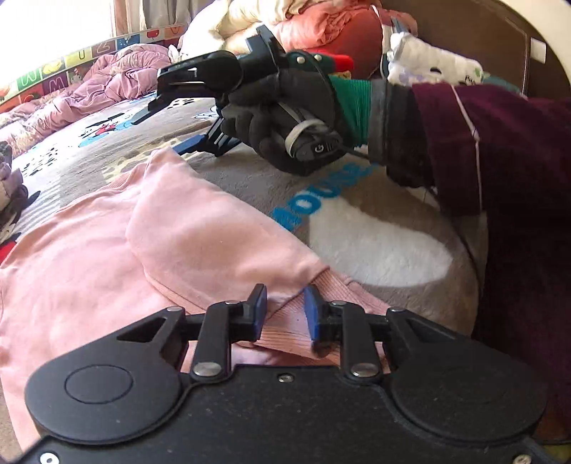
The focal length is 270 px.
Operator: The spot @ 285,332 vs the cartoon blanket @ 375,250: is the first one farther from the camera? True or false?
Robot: false
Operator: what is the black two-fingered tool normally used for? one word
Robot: grasping
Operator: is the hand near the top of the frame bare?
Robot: no, it's gloved
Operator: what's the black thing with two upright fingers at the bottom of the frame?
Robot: a gripper
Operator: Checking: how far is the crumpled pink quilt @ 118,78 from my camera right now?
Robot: 1014 millimetres
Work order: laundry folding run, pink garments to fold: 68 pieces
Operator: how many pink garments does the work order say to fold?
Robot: The work order calls for 68 pieces.
